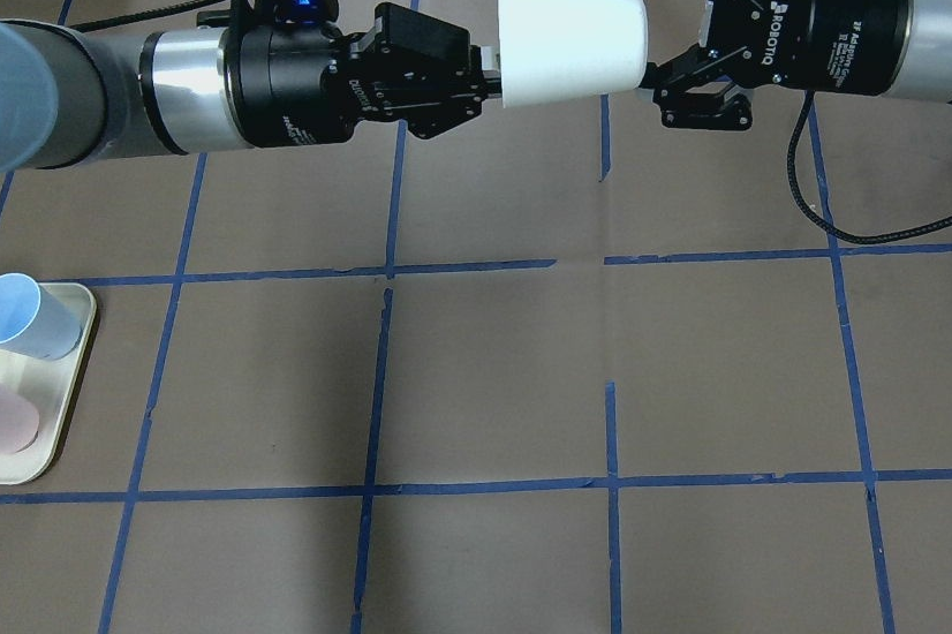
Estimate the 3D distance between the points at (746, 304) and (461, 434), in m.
0.33
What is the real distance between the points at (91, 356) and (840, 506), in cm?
79.5
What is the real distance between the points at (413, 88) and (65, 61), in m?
0.18
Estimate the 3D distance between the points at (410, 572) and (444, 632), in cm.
6.4
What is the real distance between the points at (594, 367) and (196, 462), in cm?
41.4
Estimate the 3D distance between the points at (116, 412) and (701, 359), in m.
0.61
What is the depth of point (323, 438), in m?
0.82
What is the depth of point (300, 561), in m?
0.77
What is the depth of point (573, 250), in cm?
89.6
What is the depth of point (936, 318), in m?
0.83
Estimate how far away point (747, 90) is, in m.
0.52
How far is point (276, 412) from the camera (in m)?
0.83
